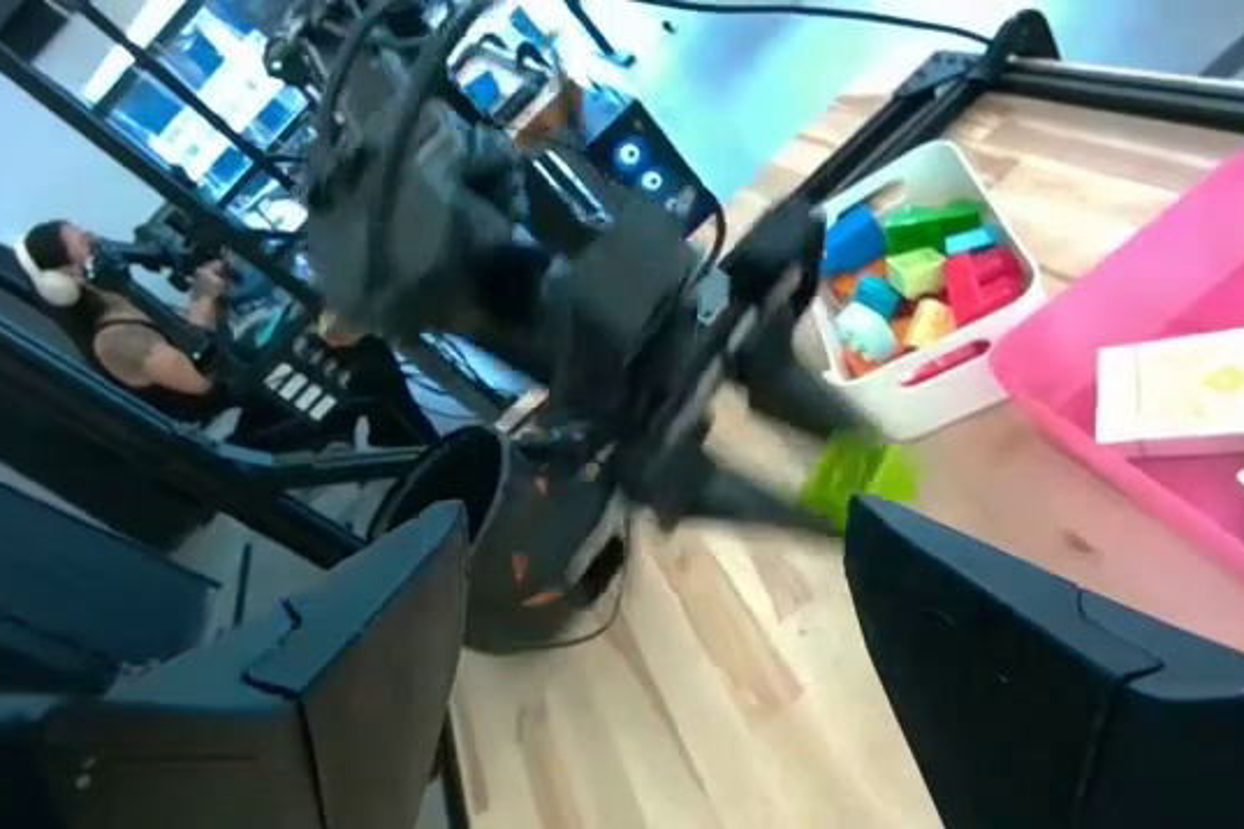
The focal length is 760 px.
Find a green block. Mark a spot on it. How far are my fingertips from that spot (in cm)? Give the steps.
Where the fingertips would meet: pixel (674, 539), depth ≈ 10.9 cm
Green block: pixel (865, 466), depth ≈ 26.9 cm
Forward = object depth - fingertip depth = 26.9 - 10.9 = 16.0 cm
Right of the fingertips ≈ 8.3 cm
Down from the fingertips ≈ 0.1 cm
Straight-line distance = √(forward² + right² + down²) = √(16.0² + 8.3² + 0.1²) = 18.0 cm
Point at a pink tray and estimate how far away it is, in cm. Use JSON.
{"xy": [1235, 262], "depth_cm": 43.9}
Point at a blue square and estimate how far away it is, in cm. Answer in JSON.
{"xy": [853, 235], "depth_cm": 58.2}
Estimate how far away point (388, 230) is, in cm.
26.9
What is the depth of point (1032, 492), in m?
0.442
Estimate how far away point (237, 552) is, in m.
3.591
